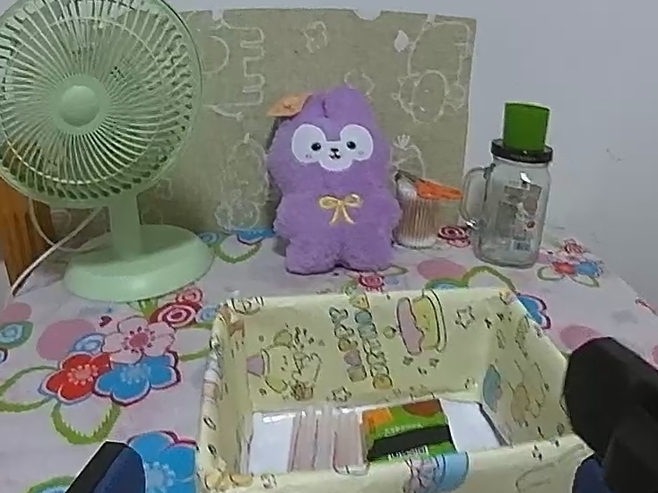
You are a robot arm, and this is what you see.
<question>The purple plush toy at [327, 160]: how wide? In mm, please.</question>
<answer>My estimate is 122 mm.</answer>
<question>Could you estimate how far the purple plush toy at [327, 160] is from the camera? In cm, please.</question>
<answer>Its depth is about 58.7 cm.</answer>
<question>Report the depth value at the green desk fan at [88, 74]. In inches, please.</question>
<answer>15.5 in, roughly.</answer>
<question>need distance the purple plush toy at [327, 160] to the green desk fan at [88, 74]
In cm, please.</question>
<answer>They're about 27.4 cm apart.</answer>
